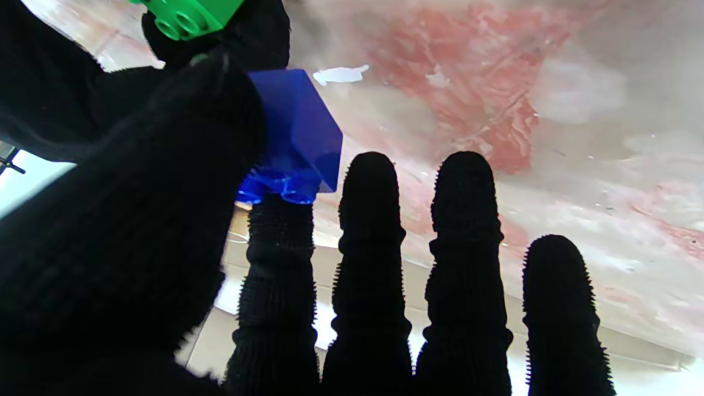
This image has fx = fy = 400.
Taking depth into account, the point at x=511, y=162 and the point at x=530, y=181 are 1.6 cm apart.
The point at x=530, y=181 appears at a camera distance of 20.9 cm.
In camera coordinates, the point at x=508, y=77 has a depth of 15.2 cm.
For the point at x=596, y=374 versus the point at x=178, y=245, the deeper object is the point at x=596, y=374.
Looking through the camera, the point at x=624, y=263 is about 24.6 cm away.
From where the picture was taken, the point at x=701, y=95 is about 12.2 cm away.
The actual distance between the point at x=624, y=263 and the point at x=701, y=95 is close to 15.6 cm.
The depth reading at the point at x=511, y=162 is 20.2 cm.
